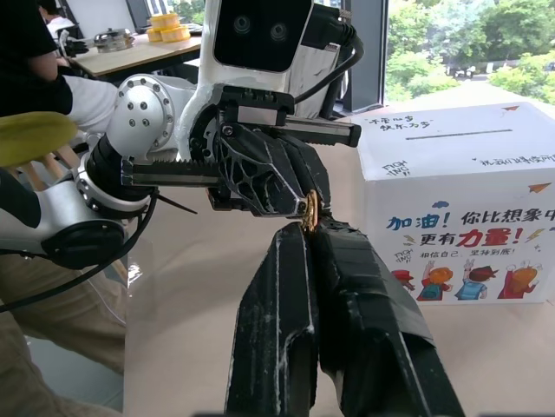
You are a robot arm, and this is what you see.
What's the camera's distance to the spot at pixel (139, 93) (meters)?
It's 0.257 m away.
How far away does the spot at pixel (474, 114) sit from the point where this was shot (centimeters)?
Estimated at 33.1 cm.
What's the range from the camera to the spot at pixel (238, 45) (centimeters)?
It's about 17.2 cm away.
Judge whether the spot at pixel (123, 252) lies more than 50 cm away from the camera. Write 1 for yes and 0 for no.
0
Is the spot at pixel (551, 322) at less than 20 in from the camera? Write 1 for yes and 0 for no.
1
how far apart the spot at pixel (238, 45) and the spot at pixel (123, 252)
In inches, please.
It comes to 9.9 in.
